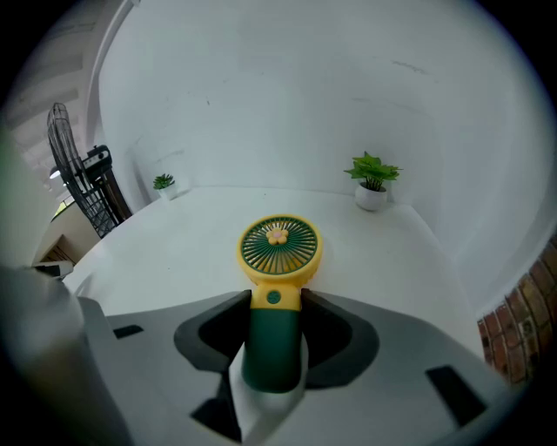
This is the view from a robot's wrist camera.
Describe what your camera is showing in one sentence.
My gripper is around a small green and yellow fan with a flower at its centre, in front of a white table with two little potted plants by a white wall.
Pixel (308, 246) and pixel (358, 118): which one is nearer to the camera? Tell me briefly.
That's pixel (308, 246).
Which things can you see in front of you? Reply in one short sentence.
I can see a green and yellow handheld fan, two potted plants, a white table, a large black fan and some brickwork.
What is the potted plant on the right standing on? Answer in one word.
Table
